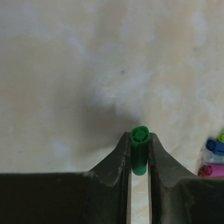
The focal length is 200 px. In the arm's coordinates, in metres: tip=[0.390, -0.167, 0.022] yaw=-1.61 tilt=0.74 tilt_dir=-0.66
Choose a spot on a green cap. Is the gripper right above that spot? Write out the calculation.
Green cap: at (139, 156)
Where the gripper would land: (135, 134)
Gap right in the picture ≈ -0.011 m
Gap up in the picture ≈ -0.004 m
Picture right, in the arm's axes = (cos(yaw), sin(yaw)) = (cos(-1.61), sin(-1.61)) = (-0.039, -0.999)
Picture up, in the arm's axes = (-sin(yaw), cos(yaw)) = (0.999, -0.039)
Move = gap right × picture right + gap up × picture up = -0.011 × (-0.039, -0.999) + (-0.004) × (0.999, -0.039) = (-0.004, 0.011) m
New position = tip + move = (0.390, -0.167) + (-0.004, 0.011) = (0.386, -0.156) m
Length of the move = √((-0.004)² + 0.011²) = 0.012 m
Lined up (within 0.02 m)? 0.012 < 0.02, so yes
